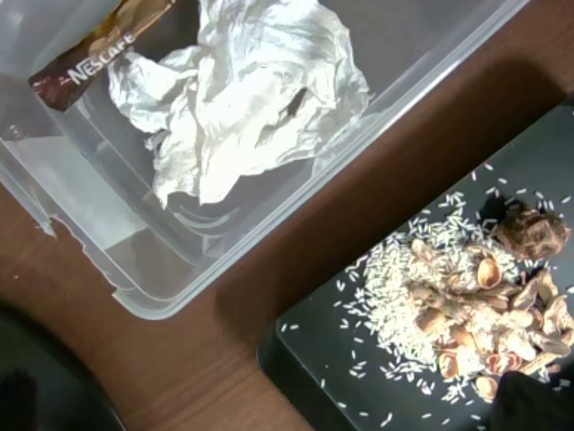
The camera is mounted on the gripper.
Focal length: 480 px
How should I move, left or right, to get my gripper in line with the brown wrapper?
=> To line up with the brown wrapper, the gripper must shift left.
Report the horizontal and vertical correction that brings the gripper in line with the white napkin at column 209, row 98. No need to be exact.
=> Along its own axes, the gripper should go toward the white napkin by 33mm to the left and 16mm up.
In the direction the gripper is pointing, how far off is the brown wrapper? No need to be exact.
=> Counting only the direction the gripper points, the brown wrapper is ahead of the jaw tips by 234mm.
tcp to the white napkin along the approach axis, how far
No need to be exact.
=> To be level with the white napkin, the gripper must still advance 221mm.
